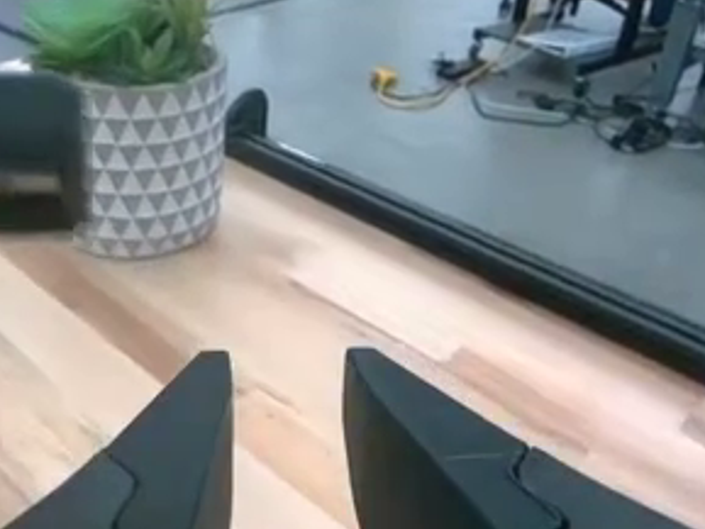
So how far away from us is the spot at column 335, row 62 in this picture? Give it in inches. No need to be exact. It's roughly 140 in from the lens.
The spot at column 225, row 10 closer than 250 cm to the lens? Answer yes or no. No
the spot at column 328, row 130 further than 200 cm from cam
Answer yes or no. Yes
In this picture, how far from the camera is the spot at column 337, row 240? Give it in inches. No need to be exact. About 23 in from the camera.
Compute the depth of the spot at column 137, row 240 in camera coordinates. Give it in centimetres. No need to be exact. The depth is 52 cm.
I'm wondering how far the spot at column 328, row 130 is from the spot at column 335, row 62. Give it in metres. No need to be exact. Around 0.74 m.
